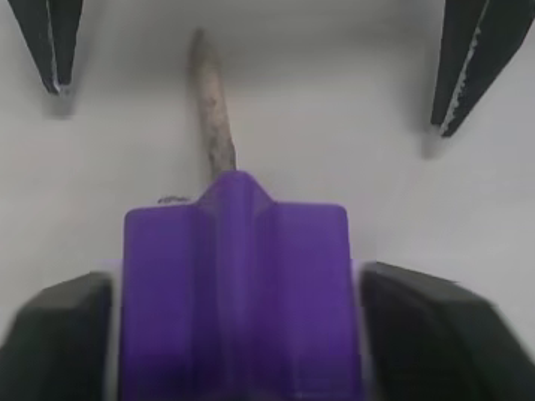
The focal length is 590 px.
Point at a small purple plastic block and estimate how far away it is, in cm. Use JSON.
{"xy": [239, 317], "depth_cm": 7.4}
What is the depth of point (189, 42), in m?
0.127
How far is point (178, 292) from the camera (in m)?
0.082
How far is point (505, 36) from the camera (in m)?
0.094
